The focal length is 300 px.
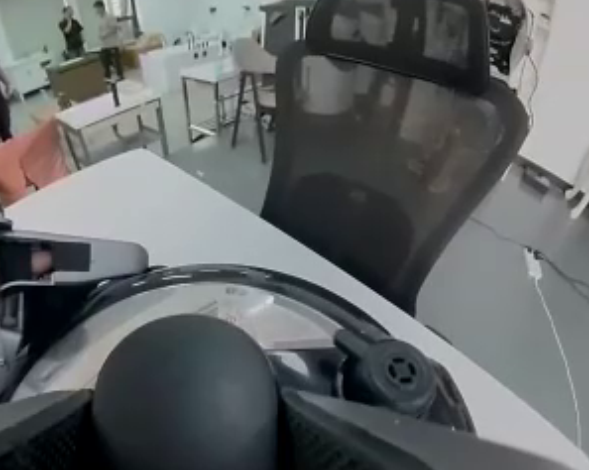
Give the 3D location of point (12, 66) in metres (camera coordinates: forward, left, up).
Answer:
(3.298, 4.610, 3.152)

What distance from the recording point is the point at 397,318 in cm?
44.0

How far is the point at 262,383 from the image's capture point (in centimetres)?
9.7

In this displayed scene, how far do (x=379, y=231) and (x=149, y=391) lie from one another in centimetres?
66.3

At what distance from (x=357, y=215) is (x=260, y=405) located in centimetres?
64.2

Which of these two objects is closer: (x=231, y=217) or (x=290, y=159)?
(x=231, y=217)

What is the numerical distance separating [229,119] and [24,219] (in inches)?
98.41

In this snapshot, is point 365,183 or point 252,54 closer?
point 365,183

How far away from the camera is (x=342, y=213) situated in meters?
0.72

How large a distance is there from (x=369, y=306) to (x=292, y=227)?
15.08 inches

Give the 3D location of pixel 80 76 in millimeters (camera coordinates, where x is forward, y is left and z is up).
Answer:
(3302, 2915, 2415)

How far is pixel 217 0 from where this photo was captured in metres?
4.90

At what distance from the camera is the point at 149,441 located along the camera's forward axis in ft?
0.23

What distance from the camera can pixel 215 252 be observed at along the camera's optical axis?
48.6 cm

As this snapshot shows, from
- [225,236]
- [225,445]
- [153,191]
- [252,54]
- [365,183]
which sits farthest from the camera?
[252,54]

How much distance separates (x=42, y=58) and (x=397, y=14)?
20.487ft

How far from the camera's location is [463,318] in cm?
147.5

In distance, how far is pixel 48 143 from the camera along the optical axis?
56.91 inches

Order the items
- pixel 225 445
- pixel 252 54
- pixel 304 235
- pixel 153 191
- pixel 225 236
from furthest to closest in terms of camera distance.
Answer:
pixel 252 54 > pixel 304 235 > pixel 153 191 > pixel 225 236 > pixel 225 445

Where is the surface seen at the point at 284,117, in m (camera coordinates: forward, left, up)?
(0.704, 0.014, 0.276)

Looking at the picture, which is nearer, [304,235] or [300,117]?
[300,117]

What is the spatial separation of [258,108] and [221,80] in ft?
1.83

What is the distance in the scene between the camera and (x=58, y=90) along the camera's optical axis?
10.205 ft
